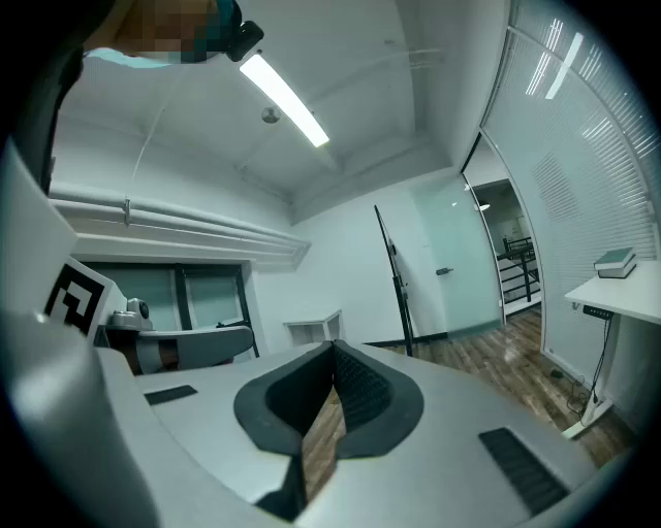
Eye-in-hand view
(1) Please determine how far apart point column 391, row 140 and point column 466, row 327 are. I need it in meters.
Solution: 3.31 metres
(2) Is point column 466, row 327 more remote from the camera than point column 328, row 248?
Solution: no
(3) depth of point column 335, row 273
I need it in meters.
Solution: 2.70 metres
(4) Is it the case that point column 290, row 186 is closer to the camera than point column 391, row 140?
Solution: no
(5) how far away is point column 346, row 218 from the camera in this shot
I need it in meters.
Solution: 2.60 metres
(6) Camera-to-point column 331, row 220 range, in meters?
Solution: 2.73 metres
